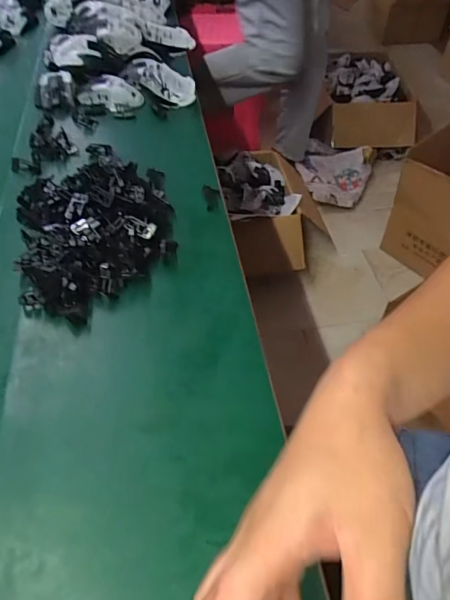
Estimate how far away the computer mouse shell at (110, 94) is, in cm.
73.0
